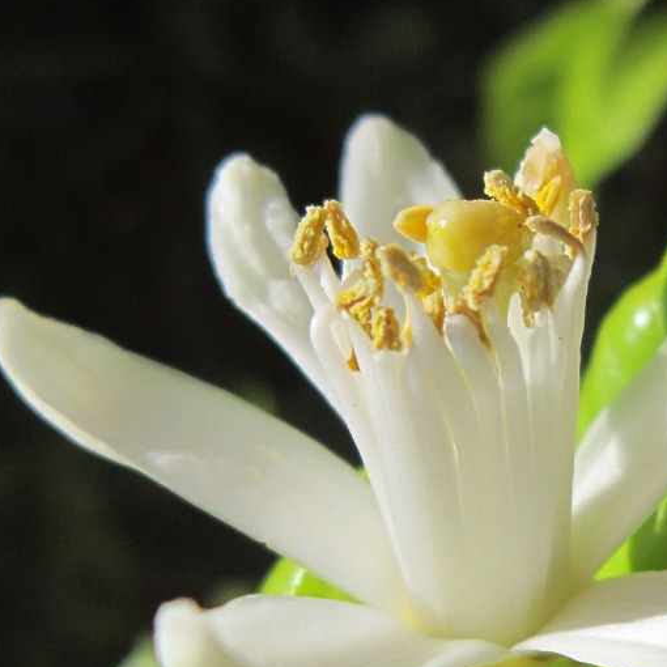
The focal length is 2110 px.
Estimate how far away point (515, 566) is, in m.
0.071
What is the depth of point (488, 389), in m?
0.071
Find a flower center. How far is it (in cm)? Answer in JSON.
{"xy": [457, 255], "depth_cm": 7.3}
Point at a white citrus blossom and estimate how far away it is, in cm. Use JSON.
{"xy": [493, 462], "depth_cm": 7.1}
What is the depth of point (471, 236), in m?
0.073
